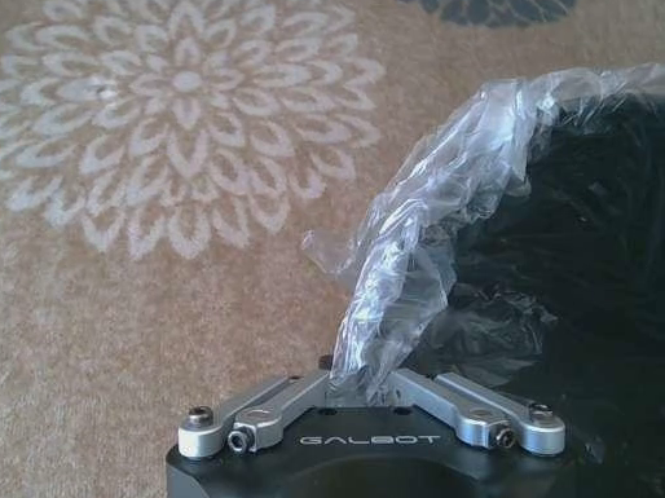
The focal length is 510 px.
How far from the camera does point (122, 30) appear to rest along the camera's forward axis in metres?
0.605

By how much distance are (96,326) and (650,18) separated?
0.777 m

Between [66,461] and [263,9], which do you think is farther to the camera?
[263,9]

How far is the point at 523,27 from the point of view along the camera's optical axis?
0.657m

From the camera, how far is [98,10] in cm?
61.5

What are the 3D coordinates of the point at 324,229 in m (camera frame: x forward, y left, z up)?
(0.511, 0.009, 0.019)

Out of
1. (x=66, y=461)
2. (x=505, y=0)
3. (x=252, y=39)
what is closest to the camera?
(x=66, y=461)

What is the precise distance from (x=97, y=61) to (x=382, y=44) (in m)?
0.338

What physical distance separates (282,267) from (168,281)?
10.7cm

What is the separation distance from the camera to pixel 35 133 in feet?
1.750

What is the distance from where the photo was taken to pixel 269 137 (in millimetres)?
554

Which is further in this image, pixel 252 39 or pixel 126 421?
pixel 252 39

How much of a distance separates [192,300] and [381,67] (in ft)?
1.161

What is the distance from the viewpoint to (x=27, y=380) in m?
0.428

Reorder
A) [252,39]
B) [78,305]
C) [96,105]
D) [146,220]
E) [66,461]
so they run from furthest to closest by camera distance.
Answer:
1. [252,39]
2. [96,105]
3. [146,220]
4. [78,305]
5. [66,461]

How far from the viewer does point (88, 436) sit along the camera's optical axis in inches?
16.27

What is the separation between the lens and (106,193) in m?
0.510

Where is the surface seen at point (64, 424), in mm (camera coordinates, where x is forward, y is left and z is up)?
(416, 222, -145)

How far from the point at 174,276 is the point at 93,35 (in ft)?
1.093

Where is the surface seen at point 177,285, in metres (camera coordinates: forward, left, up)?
(0.474, 0.144, -0.034)

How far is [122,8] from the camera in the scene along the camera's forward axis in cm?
62.0

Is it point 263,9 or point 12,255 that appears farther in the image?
point 263,9

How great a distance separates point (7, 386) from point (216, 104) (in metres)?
0.345
